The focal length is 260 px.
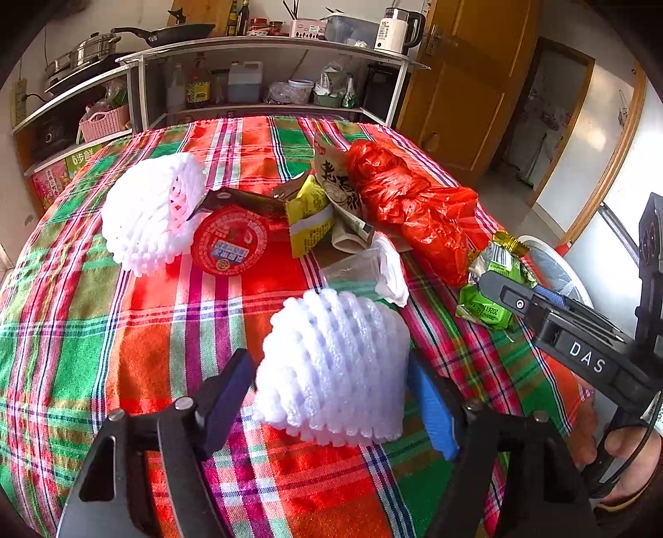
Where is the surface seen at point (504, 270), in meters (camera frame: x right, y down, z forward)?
(0.125, -0.011, 0.150)

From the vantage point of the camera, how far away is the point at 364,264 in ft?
0.50

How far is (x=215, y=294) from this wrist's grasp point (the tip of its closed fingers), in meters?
0.07

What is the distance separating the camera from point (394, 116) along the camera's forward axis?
1.05m

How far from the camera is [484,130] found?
111.8 centimetres

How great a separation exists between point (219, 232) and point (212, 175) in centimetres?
13.9

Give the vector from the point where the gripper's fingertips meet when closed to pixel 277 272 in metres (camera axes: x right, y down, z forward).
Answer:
(-0.032, -0.043, 0.031)

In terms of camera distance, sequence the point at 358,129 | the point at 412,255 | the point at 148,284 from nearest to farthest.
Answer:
the point at 148,284, the point at 412,255, the point at 358,129

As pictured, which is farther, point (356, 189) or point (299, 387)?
point (356, 189)

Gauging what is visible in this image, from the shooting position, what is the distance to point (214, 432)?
0.07 m

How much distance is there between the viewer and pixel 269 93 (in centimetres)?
92.1

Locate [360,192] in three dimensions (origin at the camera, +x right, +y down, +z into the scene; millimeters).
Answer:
(22, -63, 165)

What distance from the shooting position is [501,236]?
16.7 centimetres

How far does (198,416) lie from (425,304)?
0.492ft

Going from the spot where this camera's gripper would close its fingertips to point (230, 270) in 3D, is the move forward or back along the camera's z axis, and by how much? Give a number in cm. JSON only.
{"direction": "forward", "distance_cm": 1.9}

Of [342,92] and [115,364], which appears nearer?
[115,364]

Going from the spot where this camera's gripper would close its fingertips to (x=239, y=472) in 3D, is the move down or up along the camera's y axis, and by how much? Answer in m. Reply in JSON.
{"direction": "down", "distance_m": 0.047}

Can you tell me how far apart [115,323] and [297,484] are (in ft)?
0.44

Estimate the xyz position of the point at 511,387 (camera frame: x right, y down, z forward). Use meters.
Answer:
(0.126, 0.071, 0.131)

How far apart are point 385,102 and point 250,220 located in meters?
1.21

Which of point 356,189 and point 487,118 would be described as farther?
point 487,118

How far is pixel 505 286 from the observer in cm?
13.2

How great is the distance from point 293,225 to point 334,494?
0.464 ft

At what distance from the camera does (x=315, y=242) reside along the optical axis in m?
0.17

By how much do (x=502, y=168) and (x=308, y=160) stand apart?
315.8cm

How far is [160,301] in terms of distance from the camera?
0.13 m

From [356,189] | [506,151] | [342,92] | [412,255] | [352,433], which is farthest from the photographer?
[506,151]
